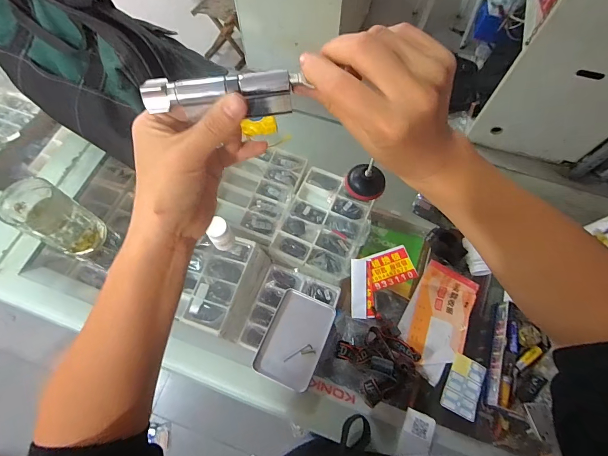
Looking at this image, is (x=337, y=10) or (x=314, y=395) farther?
(x=337, y=10)

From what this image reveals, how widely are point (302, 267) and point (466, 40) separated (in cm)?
188.2

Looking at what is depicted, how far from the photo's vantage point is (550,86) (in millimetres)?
1491

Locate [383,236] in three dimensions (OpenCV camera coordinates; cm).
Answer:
(22.2, 2.4, 90.2)

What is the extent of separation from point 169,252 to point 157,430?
50.12 inches

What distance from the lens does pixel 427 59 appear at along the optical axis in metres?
0.185

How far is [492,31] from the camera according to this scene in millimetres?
1692

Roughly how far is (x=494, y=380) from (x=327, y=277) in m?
0.346

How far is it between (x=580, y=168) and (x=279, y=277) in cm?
171.2

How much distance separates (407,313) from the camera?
1.727ft

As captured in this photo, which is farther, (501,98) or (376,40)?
(501,98)

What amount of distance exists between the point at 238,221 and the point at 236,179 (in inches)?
4.53

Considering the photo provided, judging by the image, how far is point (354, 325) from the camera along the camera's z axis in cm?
70.9

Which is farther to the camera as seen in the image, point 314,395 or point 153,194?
point 314,395

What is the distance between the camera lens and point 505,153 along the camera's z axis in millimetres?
1831

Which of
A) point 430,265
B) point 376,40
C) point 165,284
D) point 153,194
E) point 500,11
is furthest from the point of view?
point 500,11

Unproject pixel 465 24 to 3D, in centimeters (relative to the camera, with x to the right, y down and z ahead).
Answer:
(91.0, -114.5, 182.9)

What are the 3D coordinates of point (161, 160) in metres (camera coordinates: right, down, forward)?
(-0.089, -0.042, 0.202)

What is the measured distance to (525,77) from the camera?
1.555 m

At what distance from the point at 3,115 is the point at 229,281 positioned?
3.044 ft

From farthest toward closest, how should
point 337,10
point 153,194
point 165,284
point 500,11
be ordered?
point 500,11 → point 337,10 → point 165,284 → point 153,194

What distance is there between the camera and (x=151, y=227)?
208mm

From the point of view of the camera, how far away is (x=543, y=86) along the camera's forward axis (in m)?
1.513
